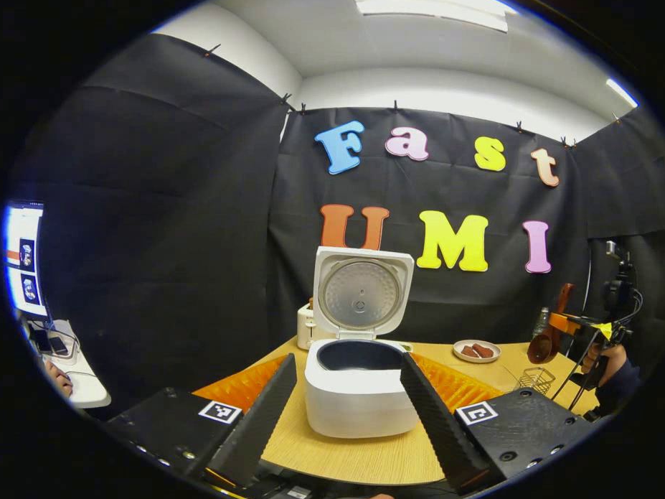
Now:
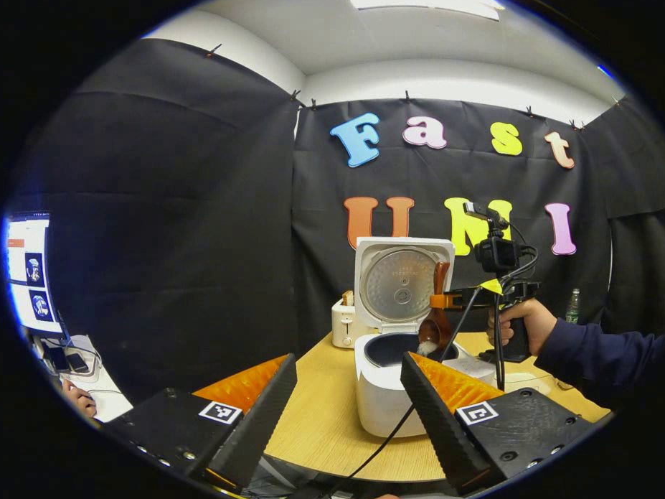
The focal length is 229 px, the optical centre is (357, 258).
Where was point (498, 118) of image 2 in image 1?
[485, 133]
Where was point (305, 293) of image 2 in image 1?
[276, 294]
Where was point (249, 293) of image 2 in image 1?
[222, 291]
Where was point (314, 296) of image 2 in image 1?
[285, 298]
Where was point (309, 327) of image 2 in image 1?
[279, 328]
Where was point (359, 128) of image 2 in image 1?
[343, 135]
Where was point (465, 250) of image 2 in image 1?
[436, 263]
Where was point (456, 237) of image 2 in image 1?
[428, 249]
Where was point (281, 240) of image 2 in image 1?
[257, 241]
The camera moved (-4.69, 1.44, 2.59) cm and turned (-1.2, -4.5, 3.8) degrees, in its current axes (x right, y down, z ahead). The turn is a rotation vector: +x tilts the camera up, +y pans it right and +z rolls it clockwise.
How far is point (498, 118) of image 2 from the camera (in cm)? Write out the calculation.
Same point in image 1: (485, 133)
Lens distortion: too large to triangulate
Depth: about 84.5 cm
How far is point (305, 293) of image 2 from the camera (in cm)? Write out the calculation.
Same point in image 1: (276, 294)
Lens distortion: too large to triangulate
Depth: about 105.8 cm
